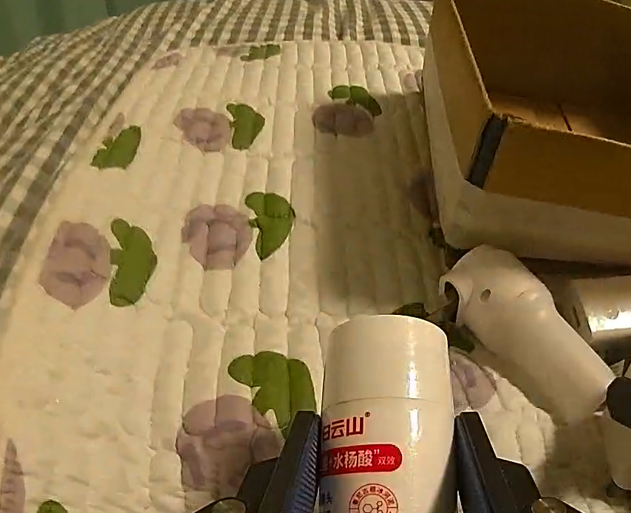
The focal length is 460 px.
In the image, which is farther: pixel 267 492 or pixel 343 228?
pixel 343 228

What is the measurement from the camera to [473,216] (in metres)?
0.210

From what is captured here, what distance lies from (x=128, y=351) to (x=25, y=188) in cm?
12.1

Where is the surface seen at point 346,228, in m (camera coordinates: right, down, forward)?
(0.017, -0.016, 0.256)

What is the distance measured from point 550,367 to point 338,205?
0.148 m

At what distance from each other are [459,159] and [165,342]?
16.0 cm

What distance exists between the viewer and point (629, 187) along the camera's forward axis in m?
0.173

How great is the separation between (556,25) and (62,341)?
0.371 meters

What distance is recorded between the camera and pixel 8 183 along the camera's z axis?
221mm

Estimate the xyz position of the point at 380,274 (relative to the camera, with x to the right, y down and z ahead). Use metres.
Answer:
(0.034, 0.009, 0.238)

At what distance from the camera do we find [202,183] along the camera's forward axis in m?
0.265

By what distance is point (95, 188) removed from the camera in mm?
224

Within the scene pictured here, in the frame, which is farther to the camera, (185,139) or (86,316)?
(185,139)

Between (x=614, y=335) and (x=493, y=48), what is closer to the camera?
(x=614, y=335)

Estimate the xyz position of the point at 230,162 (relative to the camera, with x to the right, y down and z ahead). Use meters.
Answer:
(-0.055, -0.059, 0.282)

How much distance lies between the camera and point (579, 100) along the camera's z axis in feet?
1.097

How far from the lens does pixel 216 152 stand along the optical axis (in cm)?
28.5

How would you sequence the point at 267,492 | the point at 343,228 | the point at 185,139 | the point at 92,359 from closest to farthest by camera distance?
the point at 267,492
the point at 92,359
the point at 343,228
the point at 185,139

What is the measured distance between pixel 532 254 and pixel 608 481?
124 millimetres

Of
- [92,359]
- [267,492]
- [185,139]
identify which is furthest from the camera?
[185,139]

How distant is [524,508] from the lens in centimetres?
6.7

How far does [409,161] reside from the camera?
11.76 inches

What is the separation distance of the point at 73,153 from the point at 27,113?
0.140 m
